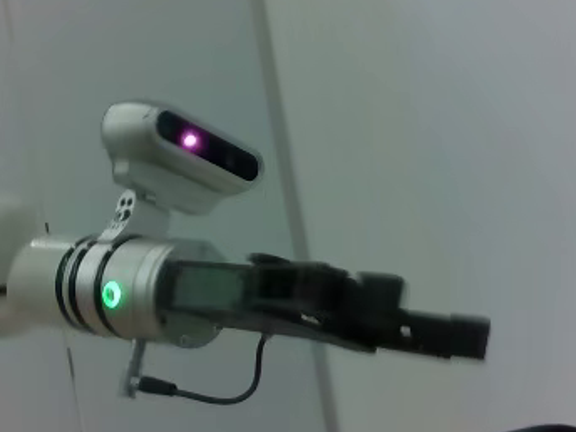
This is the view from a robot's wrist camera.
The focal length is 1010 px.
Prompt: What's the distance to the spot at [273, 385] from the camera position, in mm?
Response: 1402 mm

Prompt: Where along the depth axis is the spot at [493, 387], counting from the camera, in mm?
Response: 969 mm

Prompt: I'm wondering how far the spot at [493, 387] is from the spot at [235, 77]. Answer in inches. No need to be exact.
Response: 24 in

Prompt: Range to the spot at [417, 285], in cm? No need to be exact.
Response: 108 cm

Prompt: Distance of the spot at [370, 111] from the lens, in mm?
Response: 1113 mm

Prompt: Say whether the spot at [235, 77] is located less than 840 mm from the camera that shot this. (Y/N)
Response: N

